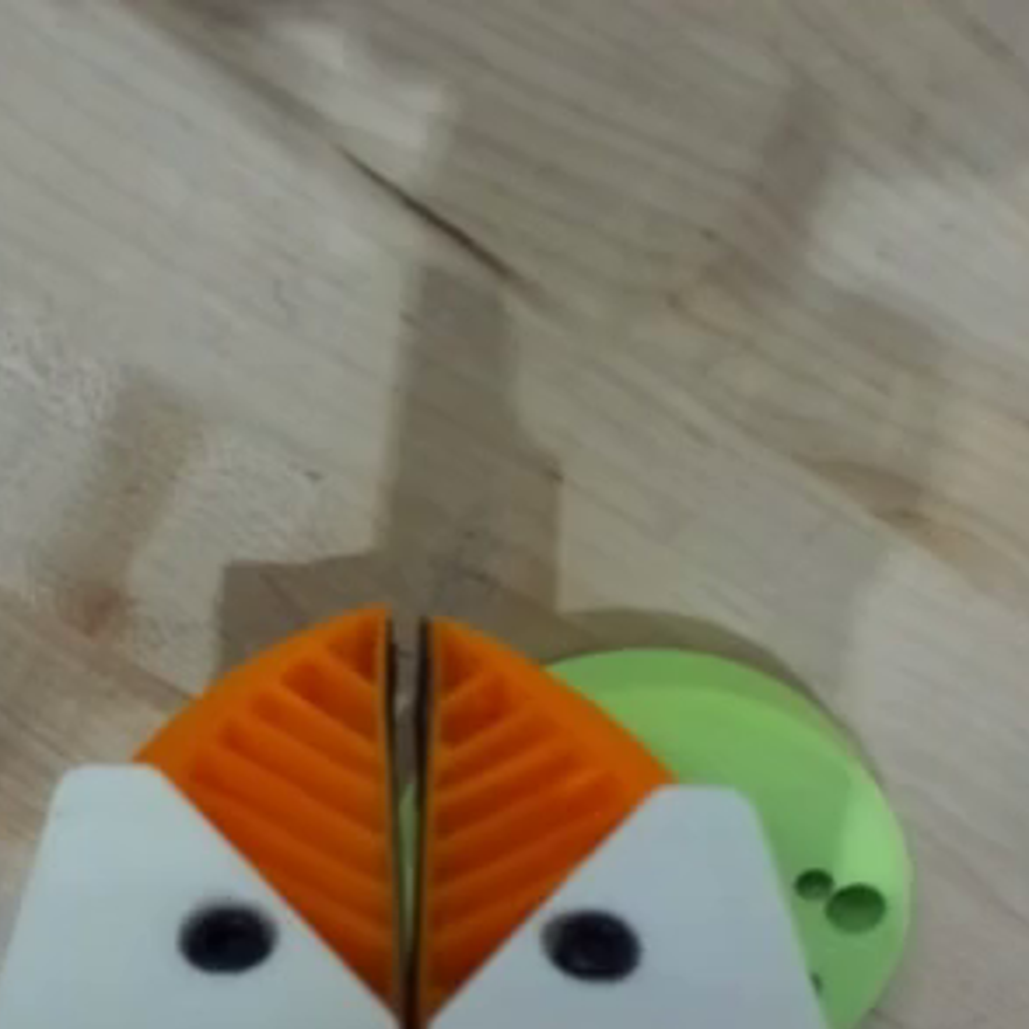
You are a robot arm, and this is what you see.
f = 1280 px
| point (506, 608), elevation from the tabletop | 0 millimetres |
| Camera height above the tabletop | 211 millimetres |
